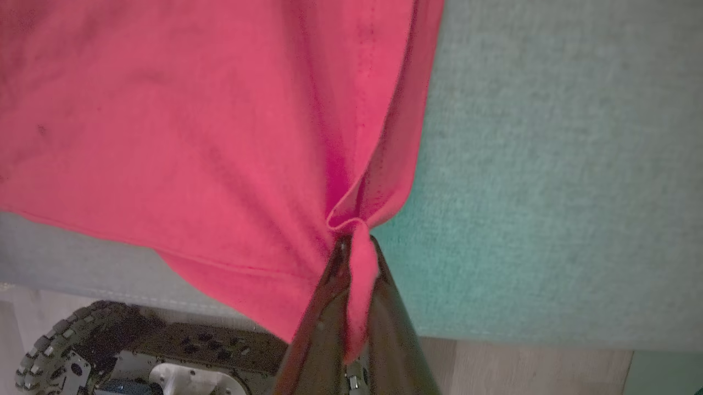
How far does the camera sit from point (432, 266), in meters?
0.122 m
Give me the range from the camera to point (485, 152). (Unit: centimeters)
10.1 cm
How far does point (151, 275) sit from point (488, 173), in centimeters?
18.8 cm
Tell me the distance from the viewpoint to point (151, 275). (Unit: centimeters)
16.0 cm
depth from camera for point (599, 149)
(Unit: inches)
3.7 in
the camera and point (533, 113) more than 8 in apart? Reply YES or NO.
NO
